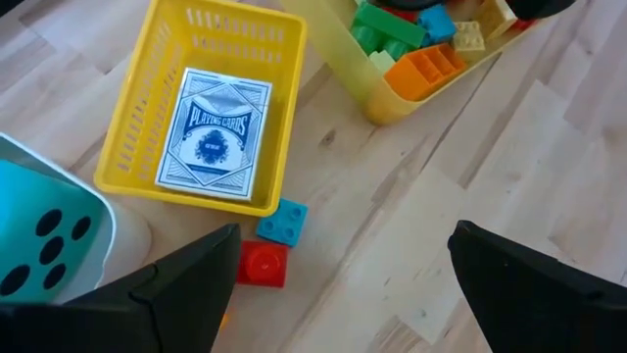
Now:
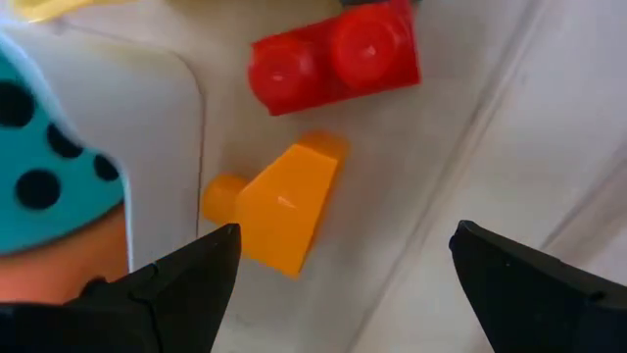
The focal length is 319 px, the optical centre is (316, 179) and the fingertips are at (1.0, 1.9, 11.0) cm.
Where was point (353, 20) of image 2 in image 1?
[260, 250]
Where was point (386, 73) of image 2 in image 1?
[270, 278]
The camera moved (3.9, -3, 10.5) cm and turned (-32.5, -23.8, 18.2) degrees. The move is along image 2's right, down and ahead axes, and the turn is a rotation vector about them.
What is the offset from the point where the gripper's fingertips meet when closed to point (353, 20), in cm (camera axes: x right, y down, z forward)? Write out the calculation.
In image 1: (260, 250)
Lens distortion: small
Without the rotation = (260, 250) rotated by (32.5, 23.8, -18.2) degrees = (392, 55)
Disparity in x = 392 − 353 = 39 px
Pixels from centre = 392 − 316 = 76 px
Depth = (focal length × move right − pixels from centre × move ahead) ÷ disparity = (319 × 3.9 − 76 × 10.5) ÷ 39 = (1244.1 − 798) ÷ 39 = 446.1 ÷ 39 = 11.4 cm
Right of the camera = (x − centre x) × depth ÷ focal length = (353 − 316) × 11.4 ÷ 319 = 1.3 cm
Down from the camera = (y − centre y) × depth ÷ focal length = (20 − 179) × 11.4 ÷ 319 = -5.7 cm
Offset = (right, down, depth) − fingertips = (1.3, -5.7, 11.4) − (1.0, 1.9, 11.0) = (0.3, -7.6, 0.4) cm
Is that point where the fingertips would close? no
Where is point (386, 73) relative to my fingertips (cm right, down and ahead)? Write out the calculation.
In image 1: (270, 278)
Lens distortion: small
Without the rotation = (270, 278) rotated by (32.5, 23.8, -18.2) degrees = (411, 80)
Disparity in x = 411 − 386 = 25 px
Pixels from centre = 411 − 316 = 95 px
Depth = (focal length × move right − pixels from centre × move ahead) ÷ disparity = (319 × 3.9 − 95 × 10.5) ÷ 25 = (1244.1 − 997.5) ÷ 25 = 246.6 ÷ 25 = 9.9 cm
Right of the camera = (x − centre x) × depth ÷ focal length = (386 − 316) × 9.9 ÷ 319 = 2.2 cm
Down from the camera = (y − centre y) × depth ÷ focal length = (73 − 179) × 9.9 ÷ 319 = -3.3 cm
Offset = (right, down, depth) − fingertips = (2.2, -3.3, 9.9) − (1.0, 1.9, 11.0) = (1.2, -5.2, -1.1) cm
Is that point where the fingertips would close? no
